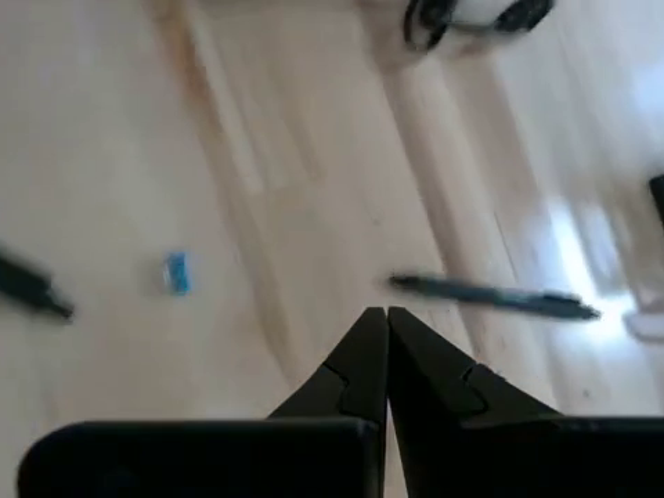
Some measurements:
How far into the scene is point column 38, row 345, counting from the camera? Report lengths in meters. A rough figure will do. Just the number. 0.15
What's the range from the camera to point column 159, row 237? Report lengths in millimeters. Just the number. 176
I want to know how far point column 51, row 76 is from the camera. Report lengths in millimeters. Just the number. 170
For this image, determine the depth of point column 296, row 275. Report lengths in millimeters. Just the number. 196
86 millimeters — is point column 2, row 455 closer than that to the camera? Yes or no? no
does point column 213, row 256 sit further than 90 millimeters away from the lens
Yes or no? yes
